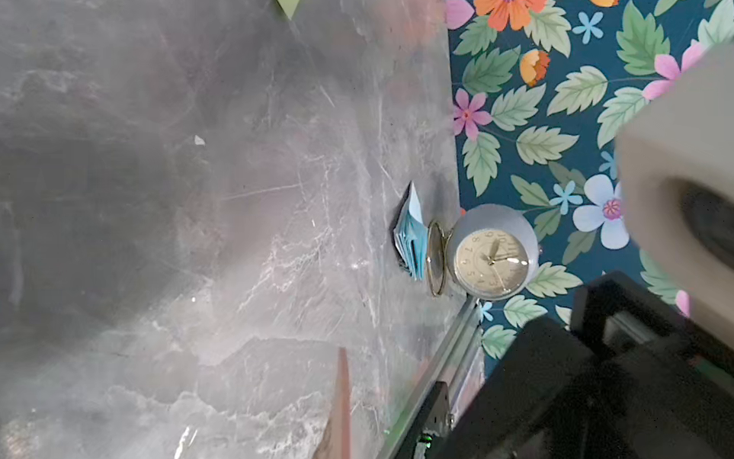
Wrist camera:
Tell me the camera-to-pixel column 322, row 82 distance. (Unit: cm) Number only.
30.9

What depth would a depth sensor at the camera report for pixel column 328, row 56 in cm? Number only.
31.5

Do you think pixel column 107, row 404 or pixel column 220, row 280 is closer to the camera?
pixel column 107, row 404

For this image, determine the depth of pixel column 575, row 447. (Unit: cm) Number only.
13.8

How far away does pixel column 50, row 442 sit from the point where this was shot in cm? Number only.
14.7

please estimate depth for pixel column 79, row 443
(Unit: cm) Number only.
15.5

